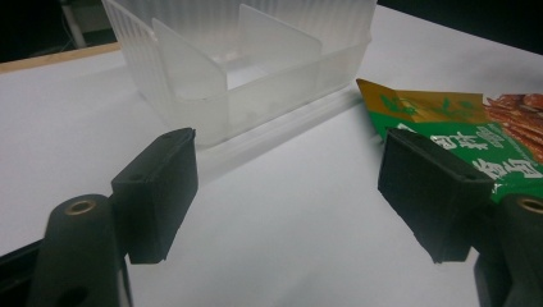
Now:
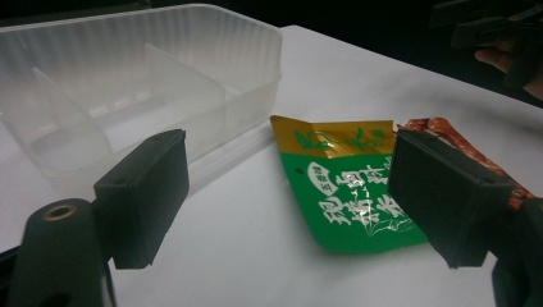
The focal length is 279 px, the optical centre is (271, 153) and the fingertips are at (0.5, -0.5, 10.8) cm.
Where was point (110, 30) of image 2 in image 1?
out of view
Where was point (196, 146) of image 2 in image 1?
[287, 99]
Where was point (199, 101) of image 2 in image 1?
[289, 59]
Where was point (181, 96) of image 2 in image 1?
[270, 55]
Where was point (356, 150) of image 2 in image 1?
[444, 117]
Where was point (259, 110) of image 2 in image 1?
[345, 72]
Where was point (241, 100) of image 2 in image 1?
[334, 58]
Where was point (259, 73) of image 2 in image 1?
[345, 37]
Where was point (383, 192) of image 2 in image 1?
[478, 156]
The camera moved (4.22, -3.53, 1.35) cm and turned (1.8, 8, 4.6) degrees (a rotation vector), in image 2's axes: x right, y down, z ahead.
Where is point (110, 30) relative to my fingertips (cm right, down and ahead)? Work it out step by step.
In image 1: out of view, so can't triangulate
Estimated depth ~ 26.4 cm
Right of the camera ~ -15.4 cm
Down from the camera ~ -11.9 cm
Offset = (right, down, depth) - fingertips = (-15.4, -11.9, 26.4) - (0.5, -0.5, 10.8) = (-15.9, -11.4, 15.6) cm
Would the fingertips close on that exact spot? no
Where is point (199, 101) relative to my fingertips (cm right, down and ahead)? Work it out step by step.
In image 1: (289, 59)
Lens distortion: small
With the camera's turn undone = (289, 59) rotated by (-1.8, -8, -4.6) degrees = (243, 69)
Shift in x = 243 - 199 = 44 px
Pixels from centre = 243 - 271 = -28 px
Depth = (focal length * move right - pixels from centre * move ahead) / shift = (279 * 4.22 - (-28) * 1.35) / 44 = (1177.38 - (-37.8)) / 44 = 1215.18 / 44 = 27.6 cm
Right of the camera = (x - centre x) * depth / focal length = (199 - 271) * 27.6 / 279 = -7.1 cm
Down from the camera = (y - centre y) * depth / focal length = (101 - 153) * 27.6 / 279 = -5.1 cm
Offset = (right, down, depth) - fingertips = (-7.1, -5.1, 27.6) - (0.5, -0.5, 10.8) = (-7.6, -4.6, 16.8) cm
Would the fingertips close on that exact spot? no
